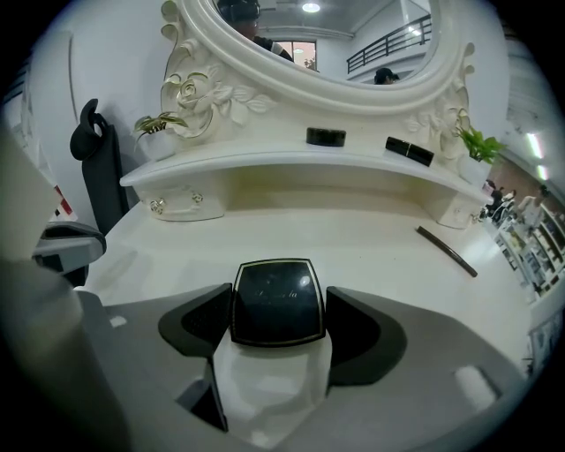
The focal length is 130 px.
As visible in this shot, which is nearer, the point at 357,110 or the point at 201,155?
the point at 201,155

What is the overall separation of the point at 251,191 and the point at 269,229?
10.9cm

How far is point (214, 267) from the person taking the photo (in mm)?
129

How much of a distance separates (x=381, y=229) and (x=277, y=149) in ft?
0.563

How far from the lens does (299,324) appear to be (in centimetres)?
8.8

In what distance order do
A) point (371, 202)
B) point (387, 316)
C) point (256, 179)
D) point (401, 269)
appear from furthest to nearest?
point (256, 179), point (371, 202), point (401, 269), point (387, 316)

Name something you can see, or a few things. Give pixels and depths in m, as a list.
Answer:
- black compact [276, 298]: 0.099 m
- counter [370, 243]: 0.146 m

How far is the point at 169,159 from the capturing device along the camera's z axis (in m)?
0.152

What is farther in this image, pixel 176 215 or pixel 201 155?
pixel 176 215

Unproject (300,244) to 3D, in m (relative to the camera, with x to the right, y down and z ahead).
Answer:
(0.023, 0.024, 0.150)

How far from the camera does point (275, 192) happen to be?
0.237 metres

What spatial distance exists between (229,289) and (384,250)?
0.173 meters

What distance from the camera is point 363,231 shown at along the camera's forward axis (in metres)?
0.161

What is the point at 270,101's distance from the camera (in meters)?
0.166

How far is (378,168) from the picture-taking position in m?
0.119

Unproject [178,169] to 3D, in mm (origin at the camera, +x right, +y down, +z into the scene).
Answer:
(-109, -58, 117)

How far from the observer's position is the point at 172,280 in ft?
0.376

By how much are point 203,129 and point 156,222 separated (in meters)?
0.186
